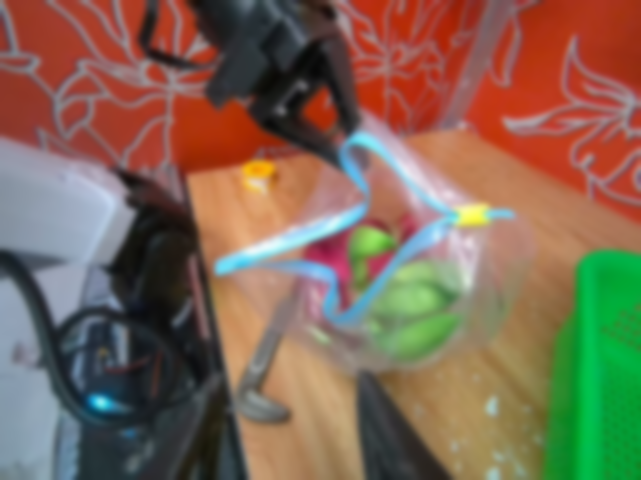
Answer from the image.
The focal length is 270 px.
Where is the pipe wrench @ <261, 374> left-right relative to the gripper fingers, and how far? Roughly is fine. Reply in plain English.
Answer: From here, 3 cm to the left.
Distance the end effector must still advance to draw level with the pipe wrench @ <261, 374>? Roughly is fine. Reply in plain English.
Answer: 11 cm or so.
